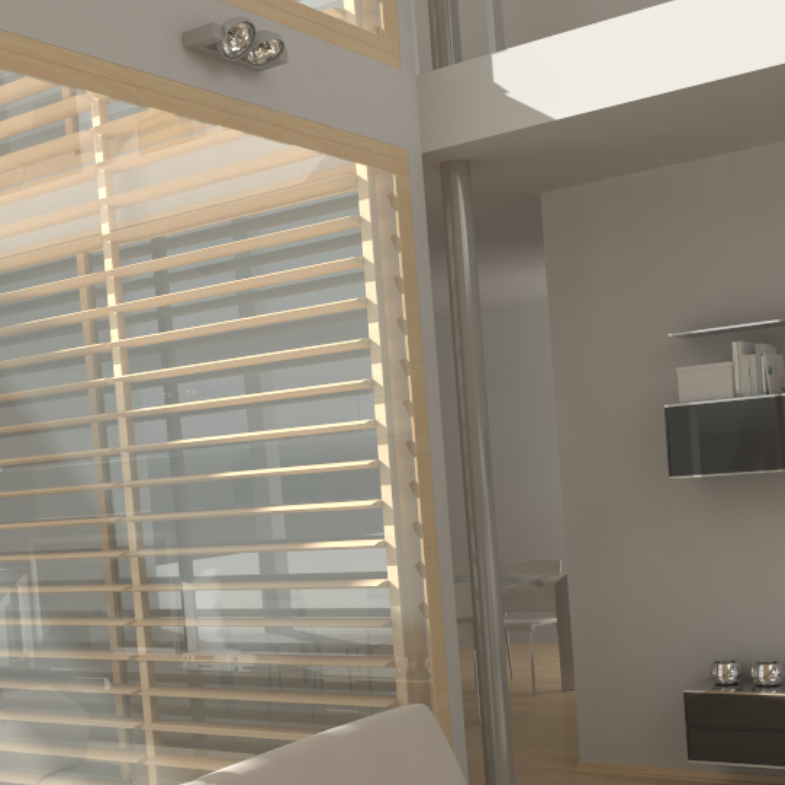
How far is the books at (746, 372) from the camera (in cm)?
531.8
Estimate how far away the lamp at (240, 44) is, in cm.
401.9
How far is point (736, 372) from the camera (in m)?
5.315
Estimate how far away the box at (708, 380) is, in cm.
537.4
